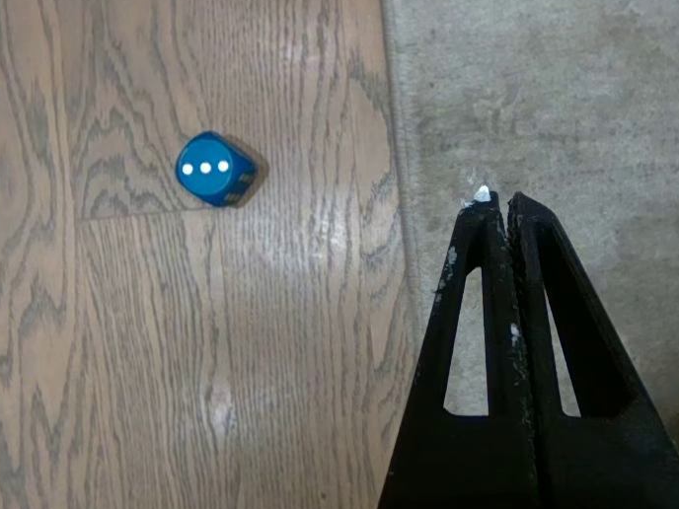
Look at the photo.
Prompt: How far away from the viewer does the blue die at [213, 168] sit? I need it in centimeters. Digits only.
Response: 53.9

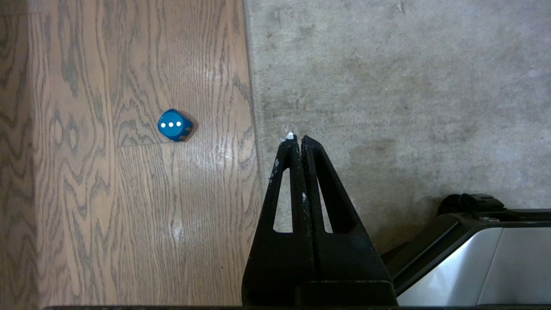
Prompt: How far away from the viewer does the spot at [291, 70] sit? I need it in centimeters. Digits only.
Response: 56.2

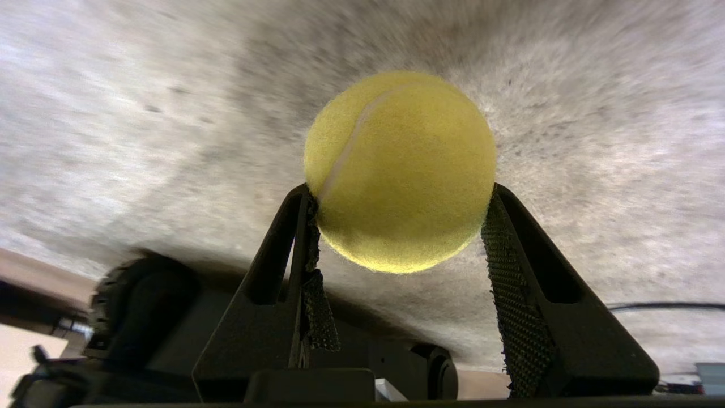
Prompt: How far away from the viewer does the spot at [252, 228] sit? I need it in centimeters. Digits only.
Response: 40.5

